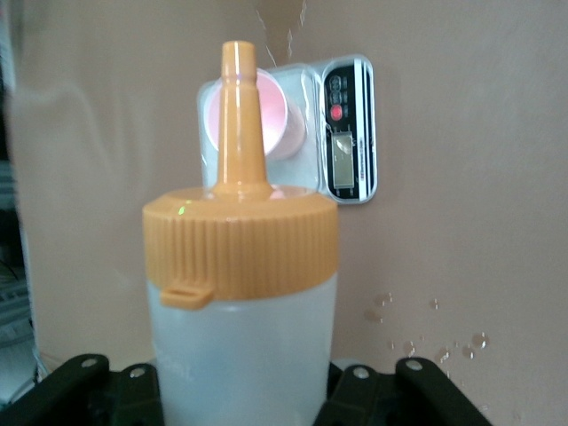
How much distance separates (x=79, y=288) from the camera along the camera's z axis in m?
0.572

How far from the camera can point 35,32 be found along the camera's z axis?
564 millimetres

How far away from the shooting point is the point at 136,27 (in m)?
0.484

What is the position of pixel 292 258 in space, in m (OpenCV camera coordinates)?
(0.001, 0.009, 0.073)

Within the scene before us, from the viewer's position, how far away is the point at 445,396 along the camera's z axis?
90 millimetres

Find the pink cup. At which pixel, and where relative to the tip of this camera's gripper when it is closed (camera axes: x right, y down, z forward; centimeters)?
(280, 114), offset (0.6, -14.2, 12.0)

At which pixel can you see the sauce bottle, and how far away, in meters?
(240,327), 0.072 meters

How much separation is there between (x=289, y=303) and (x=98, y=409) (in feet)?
0.218

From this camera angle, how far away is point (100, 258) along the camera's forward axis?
0.547 meters

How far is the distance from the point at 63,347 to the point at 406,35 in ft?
2.338

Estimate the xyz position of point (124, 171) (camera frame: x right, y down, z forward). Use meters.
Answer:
(-0.242, -0.064, 0.513)

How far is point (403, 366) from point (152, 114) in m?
0.481

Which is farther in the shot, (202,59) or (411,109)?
(202,59)

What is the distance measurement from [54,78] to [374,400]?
671 millimetres

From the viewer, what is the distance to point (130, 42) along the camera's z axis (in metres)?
0.491

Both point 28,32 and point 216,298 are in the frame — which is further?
point 28,32

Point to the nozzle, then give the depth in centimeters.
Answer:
(240, 114), 8.5 centimeters

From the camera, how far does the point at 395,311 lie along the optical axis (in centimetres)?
37.6

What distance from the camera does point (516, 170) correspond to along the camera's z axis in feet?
1.062

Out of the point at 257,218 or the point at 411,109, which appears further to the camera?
the point at 411,109
